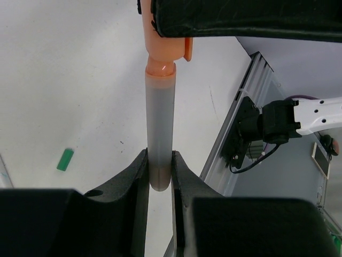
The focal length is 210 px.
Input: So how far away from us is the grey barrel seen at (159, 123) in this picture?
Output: 10.5 cm
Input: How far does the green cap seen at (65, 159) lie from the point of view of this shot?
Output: 29.8 cm
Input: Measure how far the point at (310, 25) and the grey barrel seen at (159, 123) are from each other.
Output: 7.2 cm
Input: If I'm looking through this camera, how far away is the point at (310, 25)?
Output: 7.3 cm
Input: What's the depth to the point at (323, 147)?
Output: 83.5 cm
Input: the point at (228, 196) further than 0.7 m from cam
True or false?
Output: False
